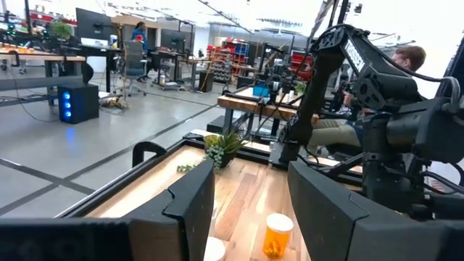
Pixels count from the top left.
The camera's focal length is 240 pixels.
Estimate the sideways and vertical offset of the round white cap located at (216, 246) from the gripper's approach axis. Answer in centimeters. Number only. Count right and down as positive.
(-4, 29)
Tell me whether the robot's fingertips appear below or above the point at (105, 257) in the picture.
above
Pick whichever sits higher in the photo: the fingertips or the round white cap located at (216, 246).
the fingertips
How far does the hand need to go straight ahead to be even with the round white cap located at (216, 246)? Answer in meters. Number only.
0.24
